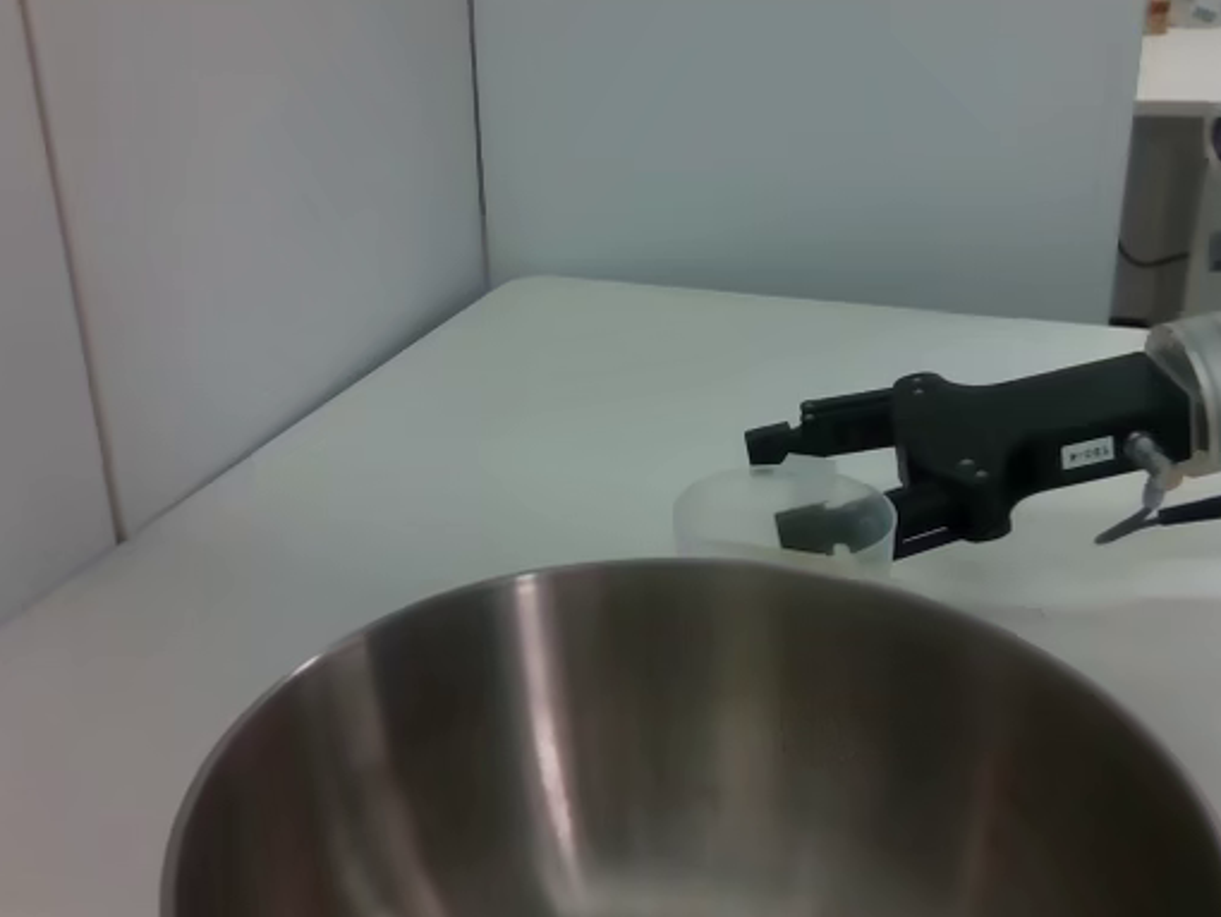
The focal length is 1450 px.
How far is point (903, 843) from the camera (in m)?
0.39
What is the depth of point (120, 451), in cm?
62.3
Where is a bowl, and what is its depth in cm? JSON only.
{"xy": [623, 779], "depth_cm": 41.8}
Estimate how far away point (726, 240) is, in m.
0.91
